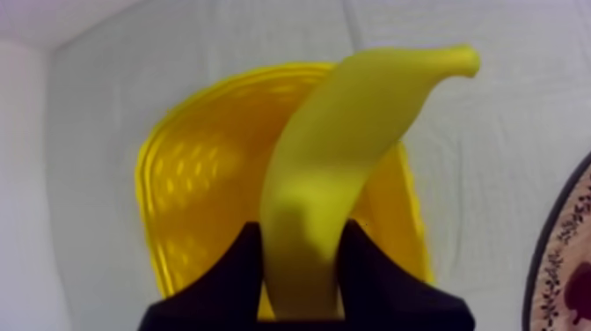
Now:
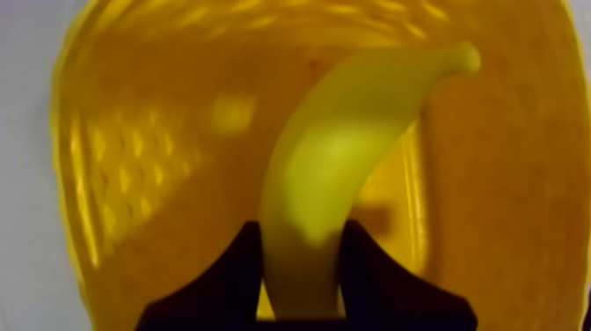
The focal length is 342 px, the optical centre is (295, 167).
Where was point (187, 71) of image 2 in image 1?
[209, 162]
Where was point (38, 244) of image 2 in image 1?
[110, 277]
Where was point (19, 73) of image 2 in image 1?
[87, 154]
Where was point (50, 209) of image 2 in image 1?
[120, 251]
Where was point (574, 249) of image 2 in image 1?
[420, 252]
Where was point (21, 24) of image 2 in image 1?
[82, 117]
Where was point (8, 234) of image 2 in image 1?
[84, 271]
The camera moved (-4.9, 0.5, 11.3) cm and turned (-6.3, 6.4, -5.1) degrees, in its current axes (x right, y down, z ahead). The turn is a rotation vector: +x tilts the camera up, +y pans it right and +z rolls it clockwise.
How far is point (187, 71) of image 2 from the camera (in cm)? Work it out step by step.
In image 1: (209, 162)
Lens distortion: too large to triangulate
Depth by eye ≈ 16.7 cm
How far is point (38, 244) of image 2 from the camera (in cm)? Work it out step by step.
In image 1: (110, 277)
Lens distortion: too large to triangulate
Depth by eye ≈ 24.2 cm
